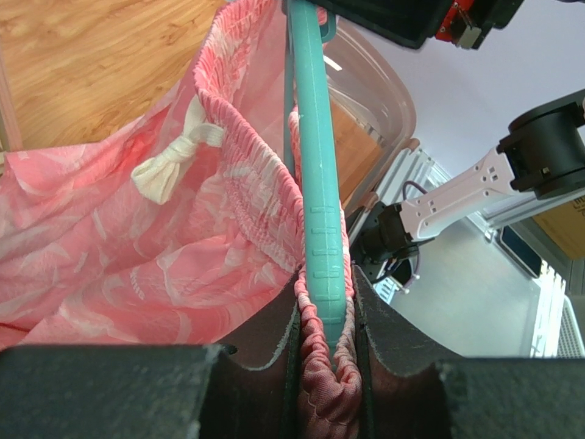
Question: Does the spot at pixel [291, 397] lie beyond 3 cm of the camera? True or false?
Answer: true

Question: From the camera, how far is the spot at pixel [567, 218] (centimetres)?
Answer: around 225.9 cm

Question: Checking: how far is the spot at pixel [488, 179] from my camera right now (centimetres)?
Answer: around 45.4 cm

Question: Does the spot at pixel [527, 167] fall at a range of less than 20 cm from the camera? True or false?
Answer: false

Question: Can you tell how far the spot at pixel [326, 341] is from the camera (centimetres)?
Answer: around 10.2 cm

